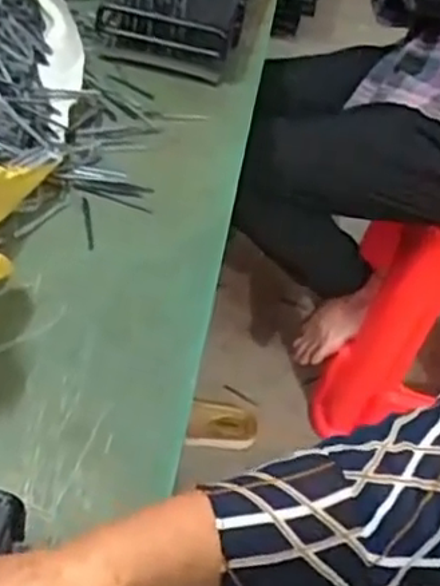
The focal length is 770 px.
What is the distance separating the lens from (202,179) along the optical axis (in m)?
0.757

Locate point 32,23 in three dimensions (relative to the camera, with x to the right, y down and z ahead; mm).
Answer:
(-222, -319, 887)

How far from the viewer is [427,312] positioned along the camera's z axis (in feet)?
3.724

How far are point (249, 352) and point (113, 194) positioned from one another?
2.510 feet

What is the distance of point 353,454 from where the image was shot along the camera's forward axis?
1.152 feet

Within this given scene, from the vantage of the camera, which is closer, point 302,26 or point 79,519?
point 79,519

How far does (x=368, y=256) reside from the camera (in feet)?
3.912

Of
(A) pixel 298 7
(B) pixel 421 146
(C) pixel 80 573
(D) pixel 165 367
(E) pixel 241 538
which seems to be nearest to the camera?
(C) pixel 80 573

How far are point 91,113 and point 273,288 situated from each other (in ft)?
2.569

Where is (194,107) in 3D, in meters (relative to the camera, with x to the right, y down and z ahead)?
(-0.028, -0.205, 0.839)

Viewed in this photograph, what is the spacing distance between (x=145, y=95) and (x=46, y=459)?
1.552ft

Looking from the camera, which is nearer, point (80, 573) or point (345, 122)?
point (80, 573)

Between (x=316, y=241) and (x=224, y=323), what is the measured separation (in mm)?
359

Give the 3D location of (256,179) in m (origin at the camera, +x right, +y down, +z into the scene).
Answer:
(0.048, -0.150, 1.015)

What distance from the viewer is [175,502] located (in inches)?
12.56

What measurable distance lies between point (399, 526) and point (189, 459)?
902 mm

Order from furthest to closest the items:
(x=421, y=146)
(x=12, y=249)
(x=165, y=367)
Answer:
(x=421, y=146), (x=12, y=249), (x=165, y=367)

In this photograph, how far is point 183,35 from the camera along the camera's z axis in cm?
87.0

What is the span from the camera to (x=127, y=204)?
0.699m

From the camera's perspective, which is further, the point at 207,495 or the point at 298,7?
the point at 298,7

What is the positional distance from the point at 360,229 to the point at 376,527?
2.724ft

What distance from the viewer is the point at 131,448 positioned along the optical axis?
513mm

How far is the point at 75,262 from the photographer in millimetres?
631
